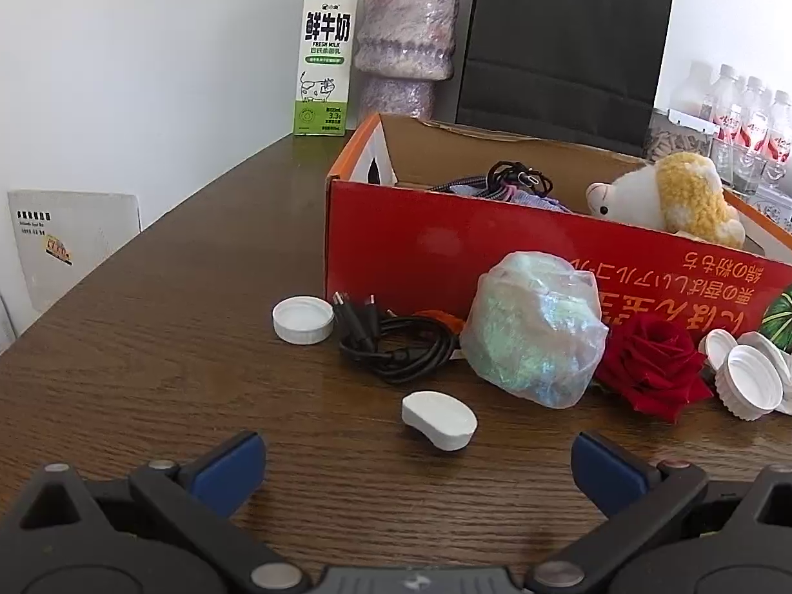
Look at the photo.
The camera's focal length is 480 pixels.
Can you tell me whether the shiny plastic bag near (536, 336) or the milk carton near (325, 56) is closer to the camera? The shiny plastic bag
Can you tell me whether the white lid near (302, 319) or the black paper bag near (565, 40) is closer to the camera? The white lid
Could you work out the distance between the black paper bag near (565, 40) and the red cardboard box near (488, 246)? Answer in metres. Approximately 0.464 metres
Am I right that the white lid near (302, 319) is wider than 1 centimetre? Yes
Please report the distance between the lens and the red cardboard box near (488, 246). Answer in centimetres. Approximately 22.1 centimetres
